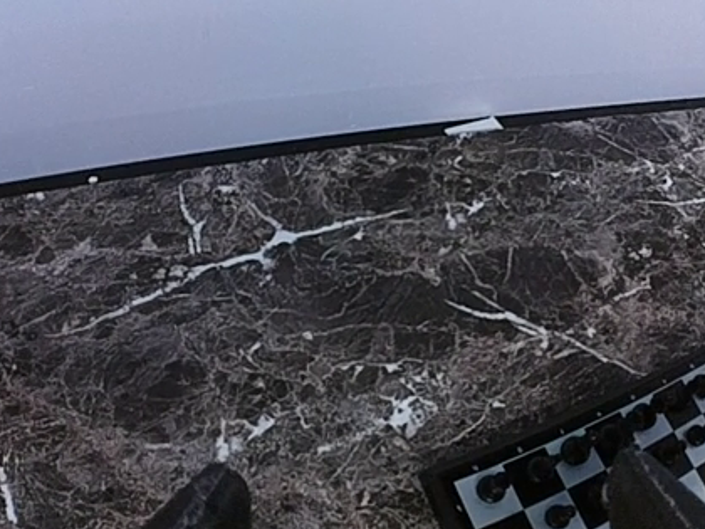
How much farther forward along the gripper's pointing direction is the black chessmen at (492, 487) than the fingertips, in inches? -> 5.7 in
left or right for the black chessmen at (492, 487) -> right
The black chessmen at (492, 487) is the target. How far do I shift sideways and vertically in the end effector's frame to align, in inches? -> 1.6 in to the right, 7.8 in down
